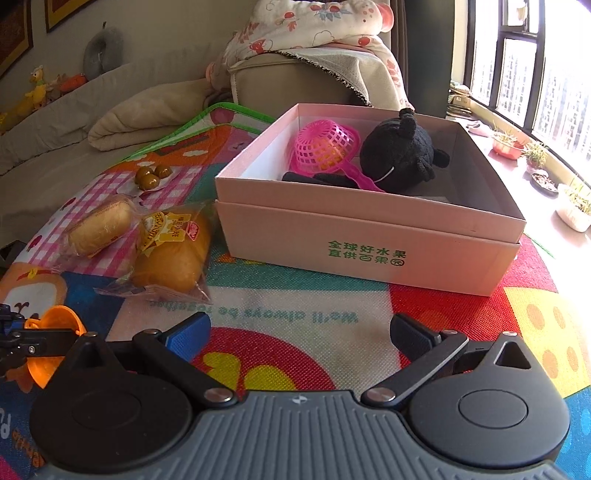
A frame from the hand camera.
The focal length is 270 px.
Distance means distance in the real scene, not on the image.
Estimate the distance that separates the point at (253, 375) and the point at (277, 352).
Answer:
~0.019 m
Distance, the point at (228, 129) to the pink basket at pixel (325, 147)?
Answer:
~0.217 m
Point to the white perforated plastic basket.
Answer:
I can't find the white perforated plastic basket in this picture.
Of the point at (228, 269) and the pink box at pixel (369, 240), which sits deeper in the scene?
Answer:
the point at (228, 269)
